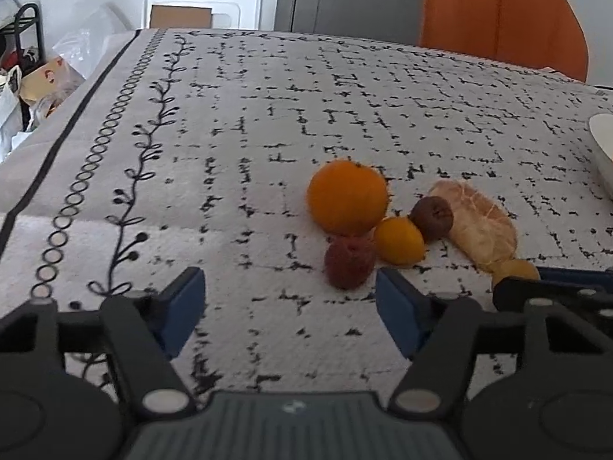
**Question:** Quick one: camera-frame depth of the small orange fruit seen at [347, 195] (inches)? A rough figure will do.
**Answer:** approx. 9 inches

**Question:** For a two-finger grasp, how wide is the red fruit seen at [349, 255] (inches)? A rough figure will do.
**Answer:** approx. 1 inch

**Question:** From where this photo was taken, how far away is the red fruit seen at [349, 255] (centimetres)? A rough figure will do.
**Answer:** approx. 20 centimetres

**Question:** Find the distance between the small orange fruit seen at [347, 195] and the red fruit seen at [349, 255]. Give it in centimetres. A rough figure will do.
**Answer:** approx. 3 centimetres

